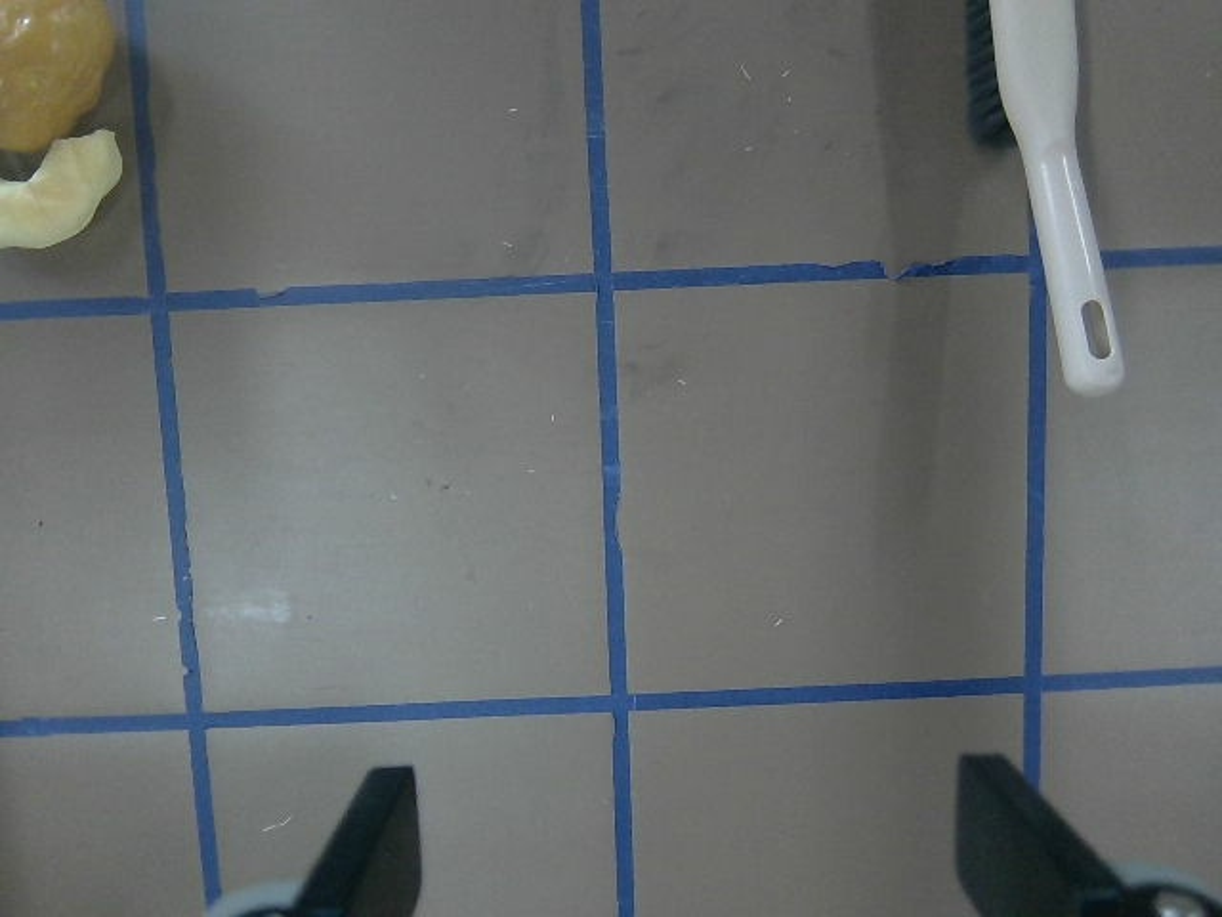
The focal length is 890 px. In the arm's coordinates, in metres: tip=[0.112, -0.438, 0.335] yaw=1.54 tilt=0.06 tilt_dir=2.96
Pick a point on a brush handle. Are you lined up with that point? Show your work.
Brush handle: pixel (1093, 362)
Where the gripper would land: (636, 538)
Error right in the picture ≈ 0.205 m
Error up in the picture ≈ 0.086 m
Picture right, in the arm's axes = (cos(yaw), sin(yaw)) = (cos(1.54), sin(1.54)) = (0.031, 1.000)
Picture up, in the arm's axes = (-sin(yaw), cos(yaw)) = (-1.000, 0.031)
Move = error right * picture right + error up * picture up = 0.205 * (0.031, 1.000) + 0.086 * (-1.000, 0.031) = (-0.080, 0.208) m
New position = tip + move = (0.112, -0.438) + (-0.080, 0.208) = (0.032, -0.230) m
Distance to move = sqrt((-0.080)^2 + 0.208^2) = 0.223 m
Lined up (within 0.02 m)? 0.223 >= 0.02, so no
